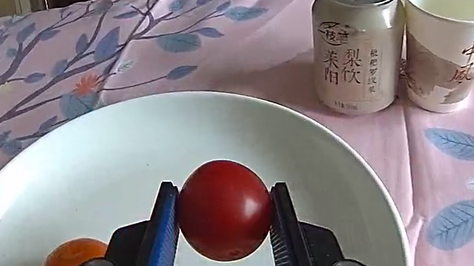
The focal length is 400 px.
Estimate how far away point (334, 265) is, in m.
0.081
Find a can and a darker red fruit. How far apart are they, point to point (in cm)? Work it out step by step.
Can: pixel (358, 23), depth ≈ 23.9 cm
Darker red fruit: pixel (223, 203), depth ≈ 11.0 cm
Gap across the image ≈ 11.1 cm
Depth gap = 23.9 - 11.0 = 12.9 cm
Distance = √(gap across the image² + depth gap²) = √(11.1² + 12.9²) = 17.0 cm
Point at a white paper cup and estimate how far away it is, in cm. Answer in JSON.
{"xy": [438, 53], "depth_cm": 23.4}
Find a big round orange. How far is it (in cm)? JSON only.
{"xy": [71, 253], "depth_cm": 17.7}
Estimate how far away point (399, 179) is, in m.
0.231
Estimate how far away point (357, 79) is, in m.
0.261
